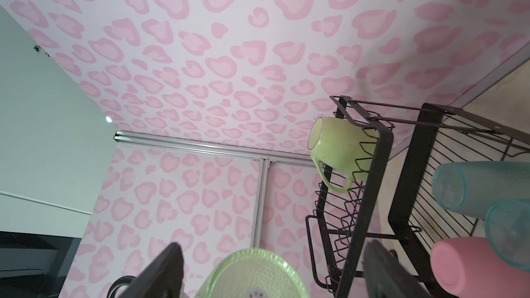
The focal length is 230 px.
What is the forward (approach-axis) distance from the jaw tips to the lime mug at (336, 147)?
roughly 24.2 centimetres
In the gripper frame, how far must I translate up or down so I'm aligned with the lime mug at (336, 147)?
down: 10.7 centimetres
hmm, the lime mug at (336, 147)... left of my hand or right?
right
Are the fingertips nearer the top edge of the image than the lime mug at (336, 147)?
no
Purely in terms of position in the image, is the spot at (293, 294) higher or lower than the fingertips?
lower
